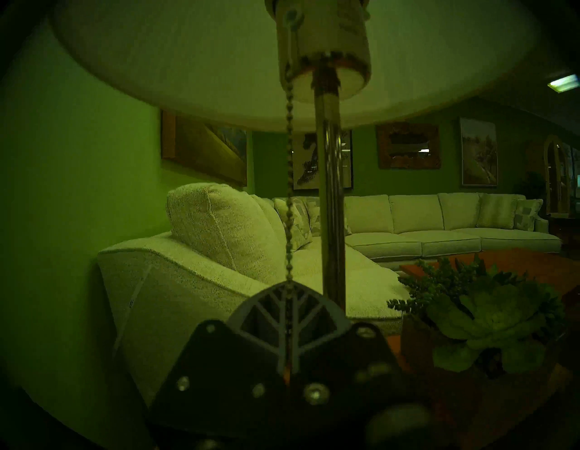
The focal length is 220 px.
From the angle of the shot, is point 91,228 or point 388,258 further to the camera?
point 388,258

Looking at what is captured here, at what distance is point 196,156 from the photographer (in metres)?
0.936

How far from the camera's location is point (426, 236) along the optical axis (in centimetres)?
225.5

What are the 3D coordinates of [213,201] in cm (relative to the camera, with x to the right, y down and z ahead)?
(-18.2, -6.1, 52.6)

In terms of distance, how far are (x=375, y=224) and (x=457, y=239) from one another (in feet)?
2.780

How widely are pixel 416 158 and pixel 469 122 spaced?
1084 millimetres

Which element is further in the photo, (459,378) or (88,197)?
(88,197)

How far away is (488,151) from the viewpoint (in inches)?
108.17

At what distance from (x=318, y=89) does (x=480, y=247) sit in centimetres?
278.5

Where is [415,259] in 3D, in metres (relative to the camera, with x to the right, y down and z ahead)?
(1.221, 0.318, 2.038)

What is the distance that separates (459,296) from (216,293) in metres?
0.417

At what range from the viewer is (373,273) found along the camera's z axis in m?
1.059

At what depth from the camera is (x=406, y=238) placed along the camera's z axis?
219.3 centimetres

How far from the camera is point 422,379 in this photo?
0.967 ft

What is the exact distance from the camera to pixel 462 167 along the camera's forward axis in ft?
9.105

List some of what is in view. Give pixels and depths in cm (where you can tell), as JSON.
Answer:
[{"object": "chrome pole", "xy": [329, 204], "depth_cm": 11.0}, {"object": "string", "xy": [288, 189]}]

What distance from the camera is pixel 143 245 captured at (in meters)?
0.429

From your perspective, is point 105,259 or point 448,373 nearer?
point 448,373
